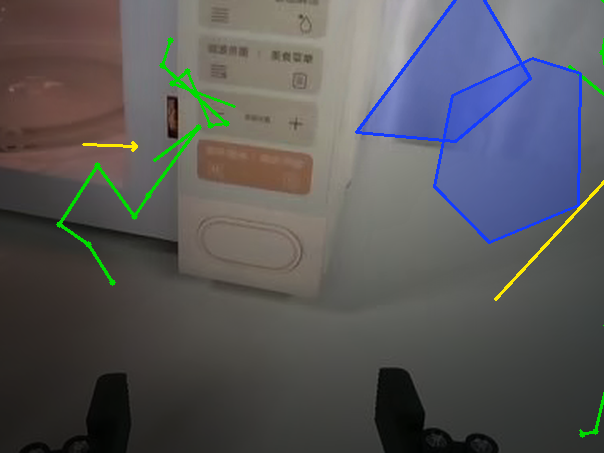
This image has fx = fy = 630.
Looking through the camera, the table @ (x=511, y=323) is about 15 inches away.
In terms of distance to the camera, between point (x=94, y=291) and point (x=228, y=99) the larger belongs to point (x=94, y=291).
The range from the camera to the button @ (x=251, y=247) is 13 inches.
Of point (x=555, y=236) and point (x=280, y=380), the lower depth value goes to point (x=280, y=380).
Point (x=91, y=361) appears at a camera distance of 12 inches.
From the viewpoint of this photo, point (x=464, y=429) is 12 inches away.
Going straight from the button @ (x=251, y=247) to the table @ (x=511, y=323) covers 6 inches.
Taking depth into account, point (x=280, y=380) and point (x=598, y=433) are 6 inches apart.
